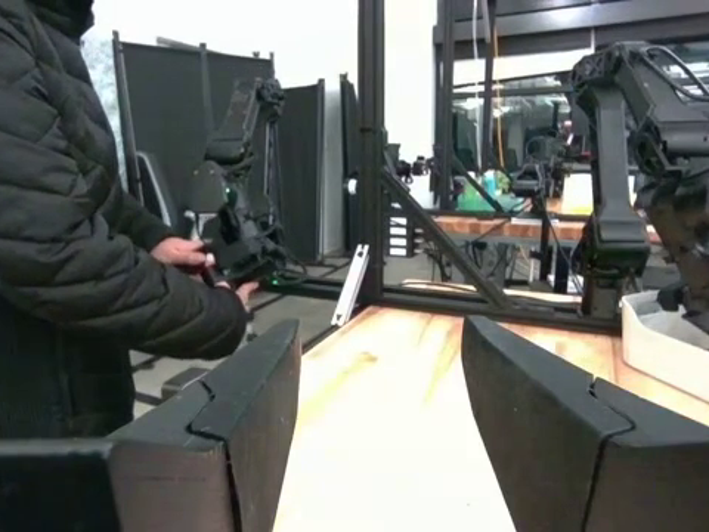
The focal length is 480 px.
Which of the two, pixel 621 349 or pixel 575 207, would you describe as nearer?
pixel 621 349

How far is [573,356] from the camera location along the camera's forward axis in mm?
620

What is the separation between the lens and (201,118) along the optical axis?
10.807ft

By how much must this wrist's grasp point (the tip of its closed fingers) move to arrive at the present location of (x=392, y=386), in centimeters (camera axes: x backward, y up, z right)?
(-44.3, -12.0, 3.4)

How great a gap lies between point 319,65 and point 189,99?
1288 mm

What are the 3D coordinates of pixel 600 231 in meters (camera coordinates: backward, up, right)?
(-0.650, 0.047, 0.332)

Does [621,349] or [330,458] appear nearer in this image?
[330,458]

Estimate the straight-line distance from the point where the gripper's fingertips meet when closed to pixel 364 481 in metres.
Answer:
0.325

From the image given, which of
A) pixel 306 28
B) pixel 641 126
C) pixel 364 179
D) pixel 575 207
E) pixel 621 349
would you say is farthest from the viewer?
pixel 306 28

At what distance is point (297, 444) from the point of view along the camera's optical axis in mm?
443

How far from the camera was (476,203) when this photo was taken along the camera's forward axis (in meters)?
1.981

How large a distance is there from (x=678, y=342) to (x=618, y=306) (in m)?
0.176

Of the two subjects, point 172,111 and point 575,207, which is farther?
point 172,111

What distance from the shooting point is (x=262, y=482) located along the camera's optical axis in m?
0.073

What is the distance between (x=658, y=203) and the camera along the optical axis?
51.1cm

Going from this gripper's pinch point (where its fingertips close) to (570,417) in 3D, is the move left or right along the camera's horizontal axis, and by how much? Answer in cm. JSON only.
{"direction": "right", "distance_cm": 2.2}

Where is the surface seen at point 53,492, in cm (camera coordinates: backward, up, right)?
(-3.3, -1.6, -2.1)

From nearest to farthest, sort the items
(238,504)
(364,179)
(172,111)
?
1. (238,504)
2. (364,179)
3. (172,111)

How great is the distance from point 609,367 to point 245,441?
627 millimetres

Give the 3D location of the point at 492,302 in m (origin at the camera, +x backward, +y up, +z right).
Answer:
(-0.764, -0.057, 0.218)

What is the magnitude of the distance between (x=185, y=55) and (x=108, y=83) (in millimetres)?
671

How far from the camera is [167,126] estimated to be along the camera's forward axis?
9.979ft

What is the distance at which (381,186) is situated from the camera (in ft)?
2.611

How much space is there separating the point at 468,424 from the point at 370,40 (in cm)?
58.9

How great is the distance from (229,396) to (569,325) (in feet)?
2.380

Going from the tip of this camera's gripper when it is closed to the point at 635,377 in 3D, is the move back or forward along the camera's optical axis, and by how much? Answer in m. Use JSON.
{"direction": "forward", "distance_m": 0.454}

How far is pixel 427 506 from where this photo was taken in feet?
1.198
